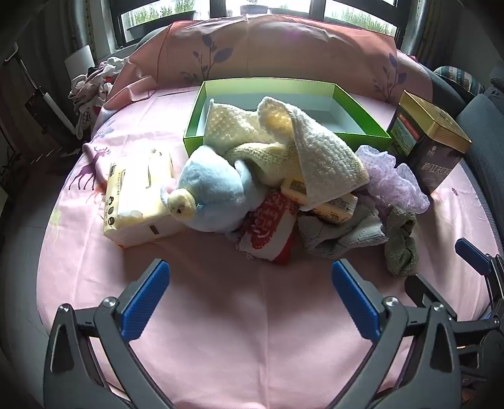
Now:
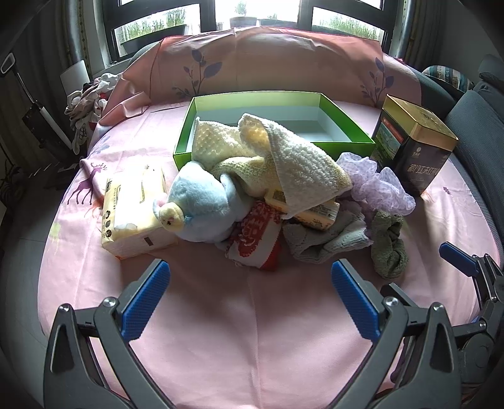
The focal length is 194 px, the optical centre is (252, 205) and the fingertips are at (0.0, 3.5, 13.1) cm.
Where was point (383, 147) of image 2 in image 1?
[398, 143]
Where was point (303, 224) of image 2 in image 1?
[319, 216]
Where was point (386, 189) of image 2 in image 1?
[404, 185]
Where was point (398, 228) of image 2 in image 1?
[410, 226]
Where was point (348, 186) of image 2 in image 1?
[366, 180]
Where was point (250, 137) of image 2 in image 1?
[270, 122]
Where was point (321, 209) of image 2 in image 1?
[339, 202]
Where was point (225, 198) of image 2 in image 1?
[241, 185]
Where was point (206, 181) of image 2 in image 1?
[221, 166]
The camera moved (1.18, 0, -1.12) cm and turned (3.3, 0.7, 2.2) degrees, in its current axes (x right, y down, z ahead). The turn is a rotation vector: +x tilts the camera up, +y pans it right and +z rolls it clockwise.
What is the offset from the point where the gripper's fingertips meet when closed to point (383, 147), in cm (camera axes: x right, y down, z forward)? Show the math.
In image 1: (398, 143)
Lens distortion: too large to triangulate
Depth by eye ≈ 24.0 cm
Right of the camera ≈ 20.3 cm
Down from the camera ≈ -9.1 cm
From the fingertips = (right, down, depth) − fingertips = (20.3, -9.1, 24.0) − (0.0, 3.5, 13.1) = (20.3, -12.6, 10.9) cm
Between the fingers? no
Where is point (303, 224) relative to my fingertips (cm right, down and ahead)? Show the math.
In image 1: (319, 216)
Lens distortion: too large to triangulate
Depth by eye ≈ 19.9 cm
Right of the camera ≈ 5.4 cm
Down from the camera ≈ 1.9 cm
From the fingertips = (right, down, depth) − fingertips = (5.4, 1.9, 19.9) − (0.0, 3.5, 13.1) = (5.4, -1.6, 6.8) cm
Between the fingers? no
